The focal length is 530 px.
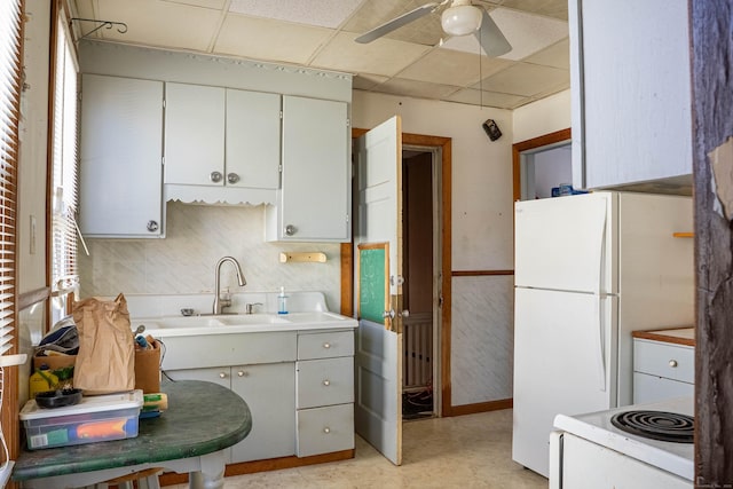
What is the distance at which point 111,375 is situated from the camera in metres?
1.41

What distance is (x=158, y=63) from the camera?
306cm

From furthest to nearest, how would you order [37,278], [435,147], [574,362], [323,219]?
[435,147], [323,219], [574,362], [37,278]

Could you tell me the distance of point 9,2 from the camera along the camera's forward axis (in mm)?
1199

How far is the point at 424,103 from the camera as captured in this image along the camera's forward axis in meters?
4.14

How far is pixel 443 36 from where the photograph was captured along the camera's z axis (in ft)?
9.52

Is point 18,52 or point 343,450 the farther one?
point 343,450

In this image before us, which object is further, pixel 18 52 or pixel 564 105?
pixel 564 105

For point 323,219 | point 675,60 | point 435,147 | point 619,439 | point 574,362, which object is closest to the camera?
point 675,60

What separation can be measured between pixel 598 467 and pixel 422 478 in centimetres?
189

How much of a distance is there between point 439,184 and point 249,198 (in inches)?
64.2

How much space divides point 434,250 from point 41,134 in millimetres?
3079

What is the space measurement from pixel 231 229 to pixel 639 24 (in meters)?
2.96

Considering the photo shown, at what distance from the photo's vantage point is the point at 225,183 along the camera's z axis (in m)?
3.21

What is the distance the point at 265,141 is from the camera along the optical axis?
3.30m

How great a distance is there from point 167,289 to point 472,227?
7.75 ft

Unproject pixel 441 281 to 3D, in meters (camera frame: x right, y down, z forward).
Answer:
(0.59, 0.29, 4.16)

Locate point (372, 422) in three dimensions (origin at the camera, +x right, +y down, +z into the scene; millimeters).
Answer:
(41, 1149, 3420)

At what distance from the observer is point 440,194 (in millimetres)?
4207

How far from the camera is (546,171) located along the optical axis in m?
4.76

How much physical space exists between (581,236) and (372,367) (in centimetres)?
153

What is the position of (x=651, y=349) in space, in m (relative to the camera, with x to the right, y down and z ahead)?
(1.35, 0.50, 2.51)
